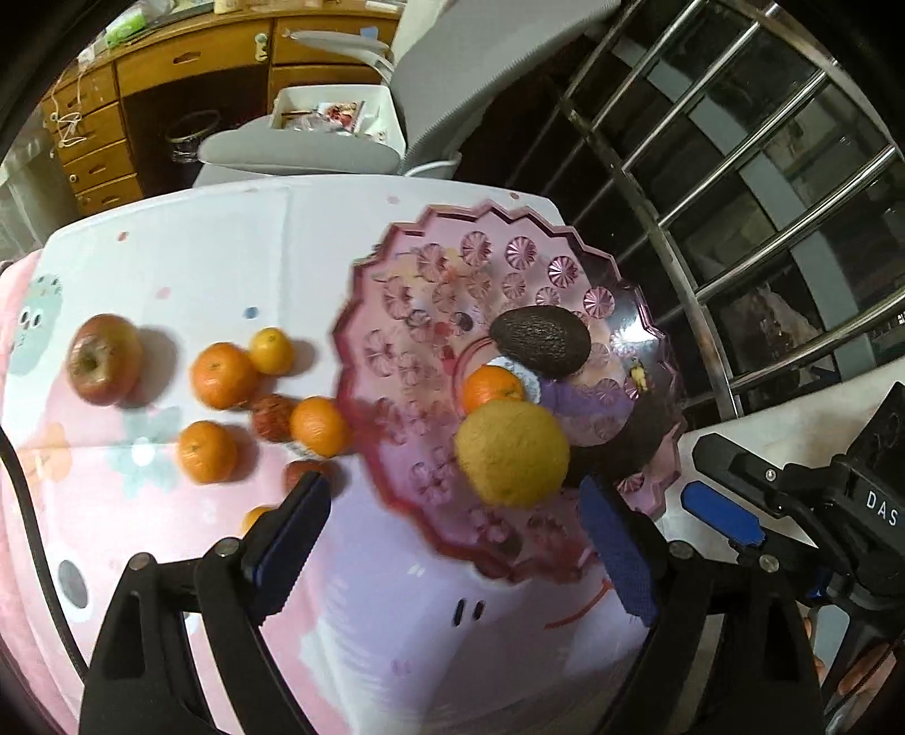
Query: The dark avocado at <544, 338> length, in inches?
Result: 2.9 inches.
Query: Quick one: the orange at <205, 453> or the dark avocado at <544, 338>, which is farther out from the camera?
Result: The dark avocado.
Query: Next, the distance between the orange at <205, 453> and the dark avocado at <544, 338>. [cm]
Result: 24.0 centimeters.
